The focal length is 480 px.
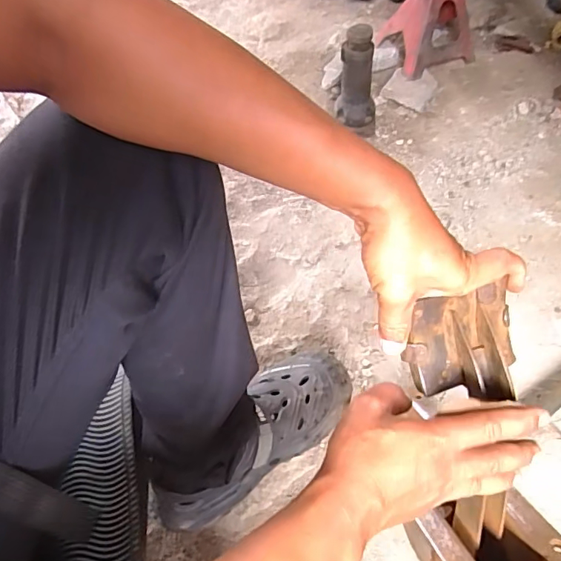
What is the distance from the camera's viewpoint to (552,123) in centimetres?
89.9

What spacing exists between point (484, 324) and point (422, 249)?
9.2cm

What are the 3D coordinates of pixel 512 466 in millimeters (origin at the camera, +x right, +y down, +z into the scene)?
(169, 135, 341)

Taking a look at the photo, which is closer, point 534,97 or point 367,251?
point 367,251

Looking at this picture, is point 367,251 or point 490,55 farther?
point 490,55

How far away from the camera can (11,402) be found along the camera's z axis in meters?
0.302

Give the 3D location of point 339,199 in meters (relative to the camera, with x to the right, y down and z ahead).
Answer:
(0.038, -0.052, 0.305)

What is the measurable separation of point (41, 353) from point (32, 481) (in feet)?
0.275

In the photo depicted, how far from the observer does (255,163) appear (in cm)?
29.2

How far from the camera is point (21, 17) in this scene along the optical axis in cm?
23.6

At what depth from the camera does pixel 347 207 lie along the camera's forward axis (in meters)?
0.311

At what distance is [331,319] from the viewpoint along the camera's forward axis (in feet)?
2.369

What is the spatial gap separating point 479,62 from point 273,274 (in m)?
0.688

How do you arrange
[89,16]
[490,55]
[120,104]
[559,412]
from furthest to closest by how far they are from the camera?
[490,55], [559,412], [120,104], [89,16]

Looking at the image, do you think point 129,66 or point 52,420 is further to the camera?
point 52,420

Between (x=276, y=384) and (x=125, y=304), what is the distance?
1.055ft

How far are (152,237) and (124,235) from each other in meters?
0.019

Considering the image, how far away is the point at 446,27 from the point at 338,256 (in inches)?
26.74

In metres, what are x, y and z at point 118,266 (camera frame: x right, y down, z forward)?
(-0.104, -0.009, 0.313)

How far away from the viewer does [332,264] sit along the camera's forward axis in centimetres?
78.8

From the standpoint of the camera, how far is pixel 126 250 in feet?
1.024

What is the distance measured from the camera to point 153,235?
0.319m

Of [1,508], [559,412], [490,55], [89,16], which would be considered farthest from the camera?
[490,55]
